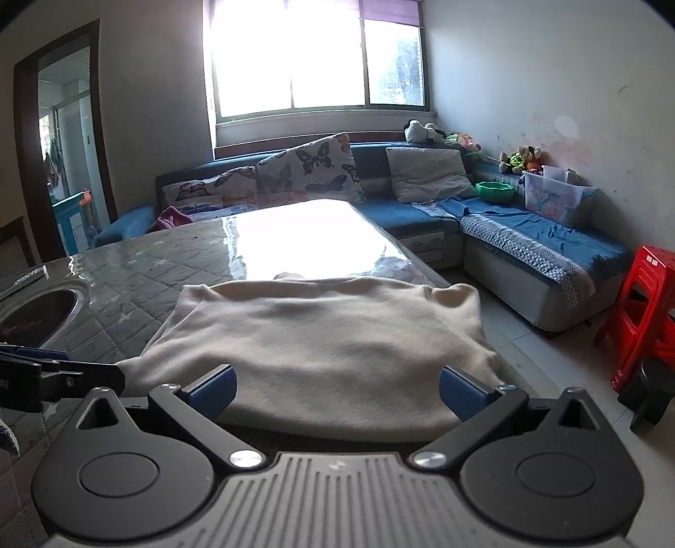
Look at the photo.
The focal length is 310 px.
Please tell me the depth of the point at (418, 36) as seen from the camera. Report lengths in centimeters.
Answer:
about 231 cm
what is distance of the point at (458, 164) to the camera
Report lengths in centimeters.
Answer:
about 202 cm
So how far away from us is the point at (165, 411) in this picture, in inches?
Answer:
about 3 in
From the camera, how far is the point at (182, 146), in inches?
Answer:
about 68 in
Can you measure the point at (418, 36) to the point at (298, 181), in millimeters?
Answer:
about 2296 mm
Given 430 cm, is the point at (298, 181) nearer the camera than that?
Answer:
yes
